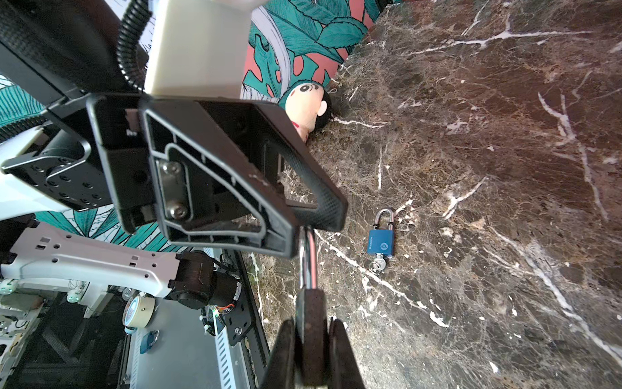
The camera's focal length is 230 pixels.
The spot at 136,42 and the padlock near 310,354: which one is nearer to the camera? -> the padlock near 310,354
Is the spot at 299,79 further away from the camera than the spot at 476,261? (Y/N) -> Y
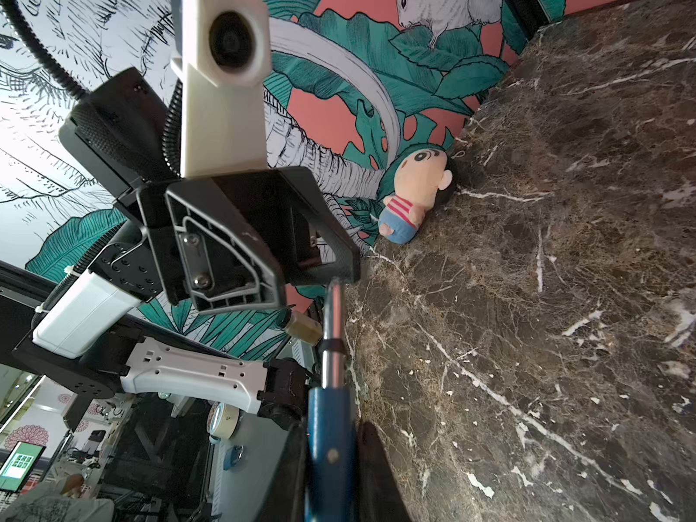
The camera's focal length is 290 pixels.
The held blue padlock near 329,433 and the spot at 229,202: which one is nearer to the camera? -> the held blue padlock near 329,433
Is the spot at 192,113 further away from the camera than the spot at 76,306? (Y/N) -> N
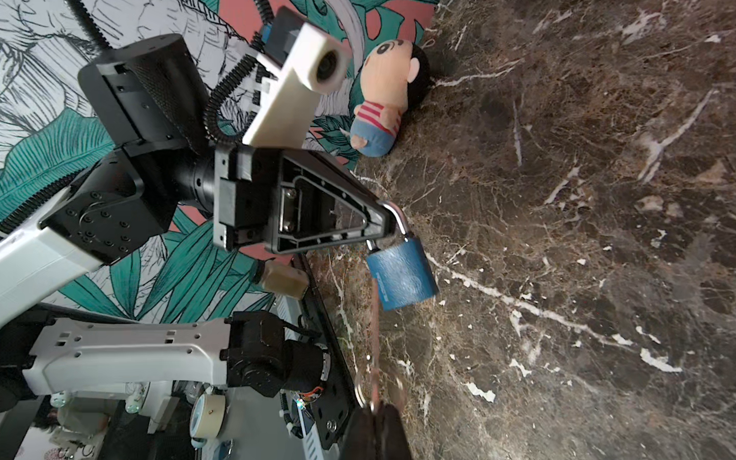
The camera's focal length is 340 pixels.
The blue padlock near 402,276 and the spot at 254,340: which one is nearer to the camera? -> the blue padlock near 402,276
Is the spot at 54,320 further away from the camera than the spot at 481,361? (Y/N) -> Y
